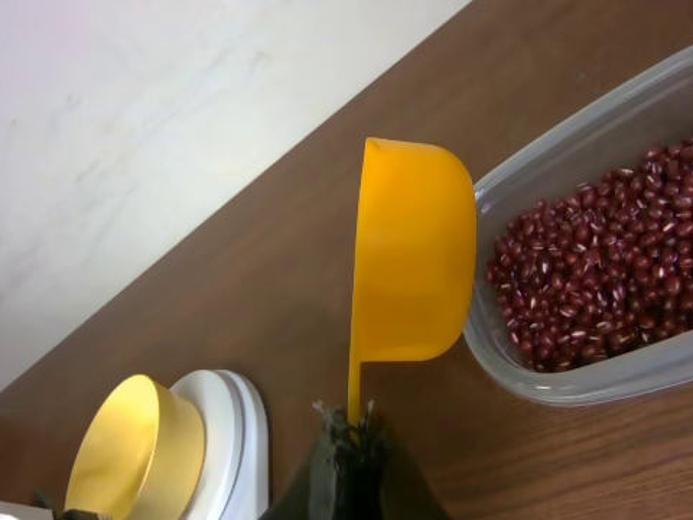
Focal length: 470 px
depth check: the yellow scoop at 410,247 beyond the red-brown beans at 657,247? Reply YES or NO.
NO
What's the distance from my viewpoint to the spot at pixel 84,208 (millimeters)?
600 millimeters
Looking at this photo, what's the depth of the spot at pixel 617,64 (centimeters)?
29.8 centimeters
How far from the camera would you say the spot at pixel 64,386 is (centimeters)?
71.2 centimeters
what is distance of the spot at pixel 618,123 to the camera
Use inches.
8.0 inches
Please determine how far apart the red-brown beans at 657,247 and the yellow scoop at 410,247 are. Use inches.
5.7 inches
